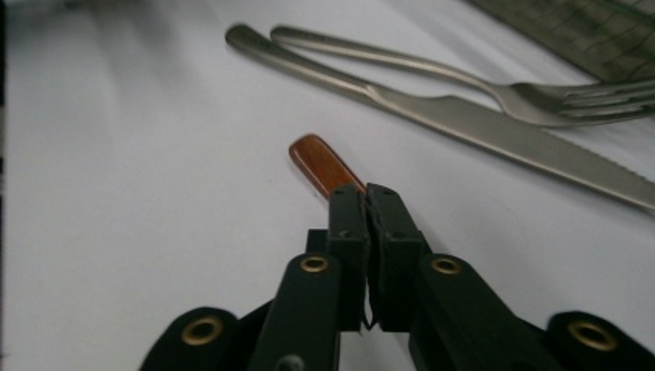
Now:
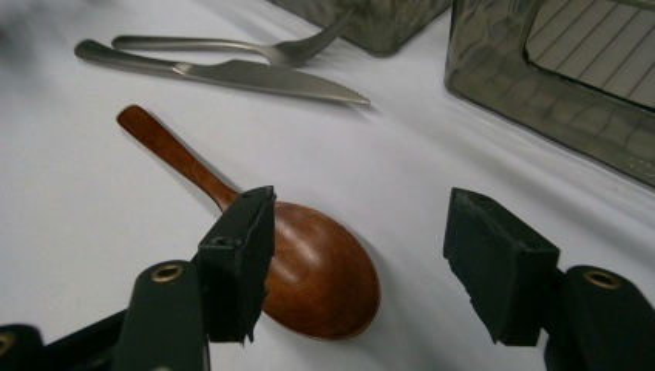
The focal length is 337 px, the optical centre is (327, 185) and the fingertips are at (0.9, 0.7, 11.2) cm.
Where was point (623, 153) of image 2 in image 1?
out of view
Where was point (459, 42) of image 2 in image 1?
out of view
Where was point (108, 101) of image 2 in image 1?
[269, 113]
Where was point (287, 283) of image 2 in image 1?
out of view
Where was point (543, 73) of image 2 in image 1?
out of view
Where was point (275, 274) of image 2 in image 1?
out of view
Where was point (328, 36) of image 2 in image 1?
[629, 103]
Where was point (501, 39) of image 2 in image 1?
out of view
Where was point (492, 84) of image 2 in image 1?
out of view
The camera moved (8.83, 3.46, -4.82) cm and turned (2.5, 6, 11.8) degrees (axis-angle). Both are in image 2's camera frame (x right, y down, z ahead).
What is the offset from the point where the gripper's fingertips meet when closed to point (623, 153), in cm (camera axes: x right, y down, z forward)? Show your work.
Same point in image 1: out of view, so can't triangulate
Depth ≈ 12.0 cm
Right of the camera ≈ 10.7 cm
Down from the camera ≈ -1.1 cm
From the fingertips = (right, down, depth) - fingertips = (10.7, -1.1, 12.0) - (0.9, 0.7, 11.2) = (9.8, -1.8, 0.8) cm
Between the fingers? no
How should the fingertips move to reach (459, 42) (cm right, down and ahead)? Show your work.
Same point in image 1: out of view, so can't triangulate
Depth ≈ 14.2 cm
Right of the camera = (x - centre x) * depth / focal length = (459 - 327) * 14.2 / 337 = 5.6 cm
Down from the camera = (y - centre y) * depth / focal length = (42 - 185) * 14.2 / 337 = -6.0 cm
From the fingertips = (right, down, depth) - fingertips = (5.6, -6.0, 14.2) - (0.9, 0.7, 11.2) = (4.7, -6.7, 3.0) cm
Between the fingers? no
